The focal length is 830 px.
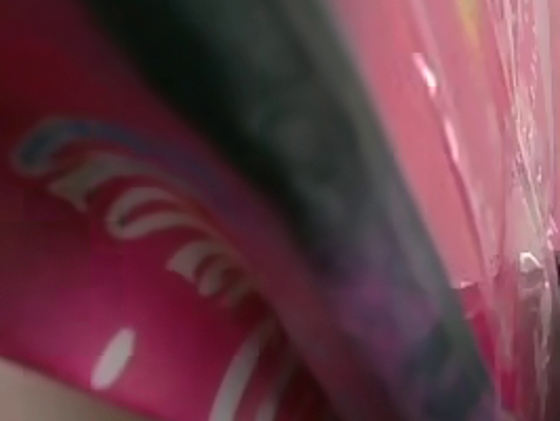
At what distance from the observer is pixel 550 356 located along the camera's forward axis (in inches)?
2.64

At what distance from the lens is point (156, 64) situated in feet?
0.148

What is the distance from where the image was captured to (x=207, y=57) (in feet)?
0.149

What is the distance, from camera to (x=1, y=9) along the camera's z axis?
0.139ft

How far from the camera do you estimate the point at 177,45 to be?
0.045m

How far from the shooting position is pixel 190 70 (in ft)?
0.149

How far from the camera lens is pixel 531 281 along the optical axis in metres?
0.065

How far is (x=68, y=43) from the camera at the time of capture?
0.145ft
